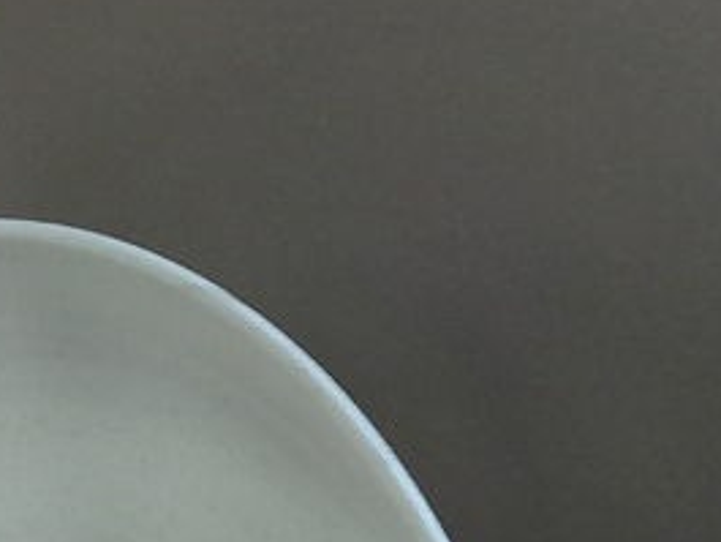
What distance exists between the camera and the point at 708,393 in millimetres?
194

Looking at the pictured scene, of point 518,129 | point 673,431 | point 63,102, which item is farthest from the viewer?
point 63,102

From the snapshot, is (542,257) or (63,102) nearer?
(542,257)

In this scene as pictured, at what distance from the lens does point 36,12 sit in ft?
0.88

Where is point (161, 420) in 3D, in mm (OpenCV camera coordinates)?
(-34, 25, 217)

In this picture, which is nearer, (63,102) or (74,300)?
(74,300)

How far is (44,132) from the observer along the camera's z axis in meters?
0.26

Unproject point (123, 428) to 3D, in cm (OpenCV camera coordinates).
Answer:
(-4.0, 2.7, 21.9)

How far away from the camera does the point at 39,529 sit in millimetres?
223

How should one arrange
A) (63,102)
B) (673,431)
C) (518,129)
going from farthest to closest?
(63,102), (518,129), (673,431)

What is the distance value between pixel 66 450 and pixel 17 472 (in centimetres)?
1.0

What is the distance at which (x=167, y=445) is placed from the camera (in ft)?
0.71

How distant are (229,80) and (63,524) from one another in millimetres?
87

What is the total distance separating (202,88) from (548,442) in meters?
0.10

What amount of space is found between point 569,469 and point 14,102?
0.14 meters

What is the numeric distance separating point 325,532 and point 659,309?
0.07 m

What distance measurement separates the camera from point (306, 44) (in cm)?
23.9

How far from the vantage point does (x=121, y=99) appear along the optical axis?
10.00 inches

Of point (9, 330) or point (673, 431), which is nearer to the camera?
point (673, 431)

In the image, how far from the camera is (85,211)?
9.91 inches

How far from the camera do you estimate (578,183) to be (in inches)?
8.29

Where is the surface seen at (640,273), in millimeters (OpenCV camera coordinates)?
(46, 0, 203)

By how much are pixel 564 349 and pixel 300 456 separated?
4.7 centimetres
